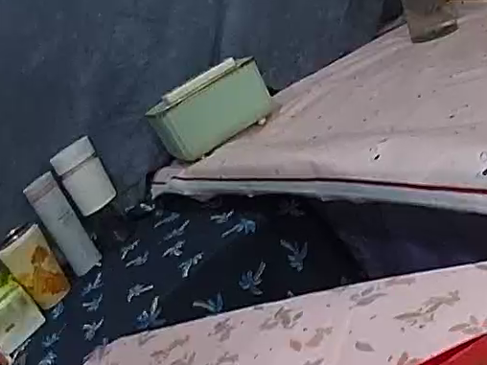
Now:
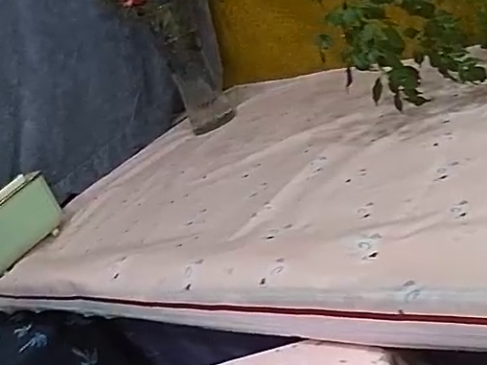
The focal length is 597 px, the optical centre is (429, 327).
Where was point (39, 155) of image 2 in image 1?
[242, 45]
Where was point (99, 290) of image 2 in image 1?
[353, 171]
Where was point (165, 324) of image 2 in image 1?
[440, 212]
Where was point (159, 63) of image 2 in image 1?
out of view
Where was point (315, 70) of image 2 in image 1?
out of view
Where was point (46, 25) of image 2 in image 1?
out of view
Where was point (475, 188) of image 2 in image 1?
out of view
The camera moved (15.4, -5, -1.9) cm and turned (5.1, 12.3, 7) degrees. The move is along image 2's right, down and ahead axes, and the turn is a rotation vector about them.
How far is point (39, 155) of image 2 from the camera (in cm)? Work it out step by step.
Same point in image 1: (242, 45)
Lens distortion: too large to triangulate
Estimated depth ≈ 98.1 cm
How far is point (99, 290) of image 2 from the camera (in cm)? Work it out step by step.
Same point in image 1: (353, 171)
Lens distortion: too large to triangulate
Estimated depth ≈ 61.3 cm
